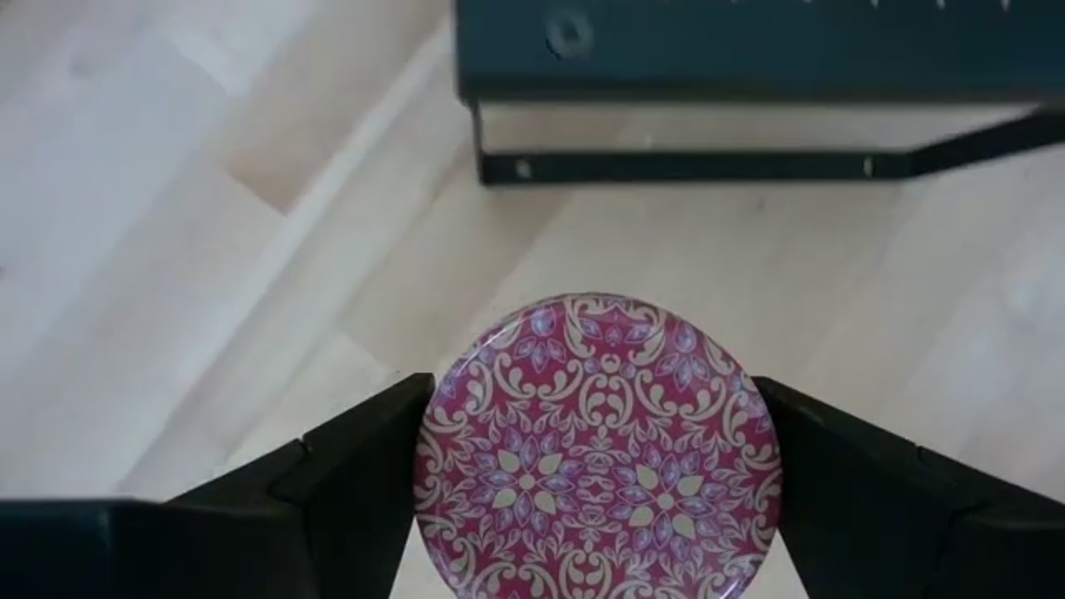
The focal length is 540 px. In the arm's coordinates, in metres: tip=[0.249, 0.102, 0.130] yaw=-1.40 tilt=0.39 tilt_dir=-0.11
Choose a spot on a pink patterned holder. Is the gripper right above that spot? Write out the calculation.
Pink patterned holder: at (596, 466)
Spot straight below the gripper: (587, 398)
Offset right in the picture ~ -0.003 m
Offset up in the picture ~ -0.008 m
Picture right, in the arm's axes = (cos(yaw), sin(yaw)) = (cos(-1.40), sin(-1.40)) = (0.170, -0.985)
Picture up, in the arm's axes = (-sin(yaw), cos(yaw)) = (0.985, 0.170)
Move = offset right * picture right + offset up * picture up = -0.003 * (0.170, -0.985) + (-0.008) * (0.985, 0.170) = (-0.008, 0.002) m
Target = tip + move = (0.249, 0.102) + (-0.008, 0.002) = (0.241, 0.104) m
Length of the move = sqrt((-0.008)**2 + 0.002**2) = 0.008 m
Lined up (within 0.02 m)? 0.008 < 0.02, so yes
